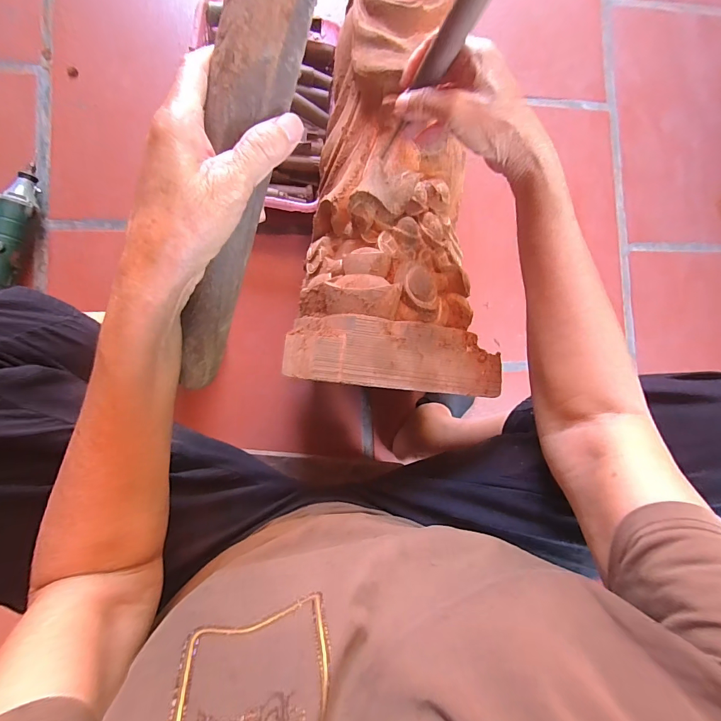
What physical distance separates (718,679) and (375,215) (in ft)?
1.270

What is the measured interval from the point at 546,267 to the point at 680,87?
882 mm

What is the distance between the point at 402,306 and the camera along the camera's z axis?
0.373 metres

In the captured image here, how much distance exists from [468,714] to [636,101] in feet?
3.629

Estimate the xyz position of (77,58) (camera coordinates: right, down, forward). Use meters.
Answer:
(-0.474, -0.508, 0.565)

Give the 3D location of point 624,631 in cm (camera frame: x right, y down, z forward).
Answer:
(13.3, 13.5, 20.5)

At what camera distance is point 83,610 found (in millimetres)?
211

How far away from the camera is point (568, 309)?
29.5 centimetres

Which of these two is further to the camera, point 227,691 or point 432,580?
point 432,580

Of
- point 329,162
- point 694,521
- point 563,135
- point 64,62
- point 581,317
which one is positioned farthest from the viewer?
point 563,135

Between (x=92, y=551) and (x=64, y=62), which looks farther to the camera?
(x=64, y=62)

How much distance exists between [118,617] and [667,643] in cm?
29.2

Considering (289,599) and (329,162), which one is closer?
(289,599)

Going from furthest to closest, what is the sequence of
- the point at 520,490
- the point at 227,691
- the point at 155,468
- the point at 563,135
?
the point at 563,135
the point at 520,490
the point at 155,468
the point at 227,691

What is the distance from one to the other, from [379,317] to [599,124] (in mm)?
735

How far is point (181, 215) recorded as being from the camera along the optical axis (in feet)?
0.603

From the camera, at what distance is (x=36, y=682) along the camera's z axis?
0.174 m

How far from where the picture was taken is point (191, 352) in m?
0.253

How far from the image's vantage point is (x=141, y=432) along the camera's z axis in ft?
0.754

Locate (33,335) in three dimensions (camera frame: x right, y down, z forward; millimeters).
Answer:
(-260, -22, 280)

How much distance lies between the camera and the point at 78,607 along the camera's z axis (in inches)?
8.34

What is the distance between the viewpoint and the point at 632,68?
2.587 ft

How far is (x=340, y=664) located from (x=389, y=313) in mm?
262
